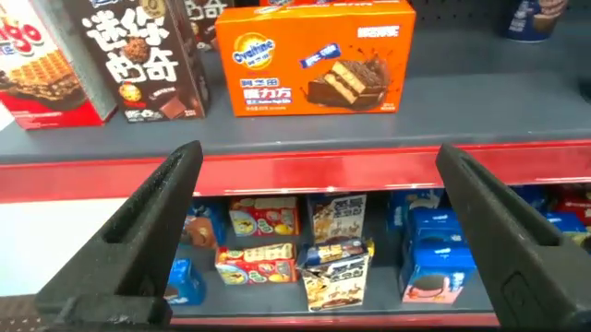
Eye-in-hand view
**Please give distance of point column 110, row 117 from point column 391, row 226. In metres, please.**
0.579 m

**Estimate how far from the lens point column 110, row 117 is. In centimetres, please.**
34.6 cm

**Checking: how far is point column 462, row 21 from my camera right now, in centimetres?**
49.2 cm

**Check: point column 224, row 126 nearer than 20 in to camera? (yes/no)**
yes

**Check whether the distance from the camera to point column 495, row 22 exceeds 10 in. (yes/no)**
yes

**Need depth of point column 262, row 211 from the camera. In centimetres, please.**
62.9 cm

